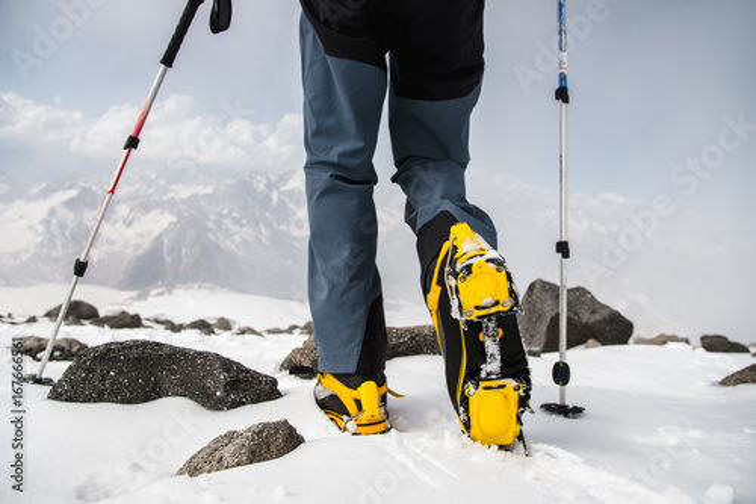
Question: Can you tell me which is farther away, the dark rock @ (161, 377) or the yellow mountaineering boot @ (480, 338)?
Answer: dark rock

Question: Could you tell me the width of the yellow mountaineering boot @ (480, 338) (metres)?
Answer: 0.11

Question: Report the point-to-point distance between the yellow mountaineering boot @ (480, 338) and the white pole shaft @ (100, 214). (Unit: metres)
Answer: 1.01

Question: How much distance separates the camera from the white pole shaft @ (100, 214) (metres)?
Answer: 1.49

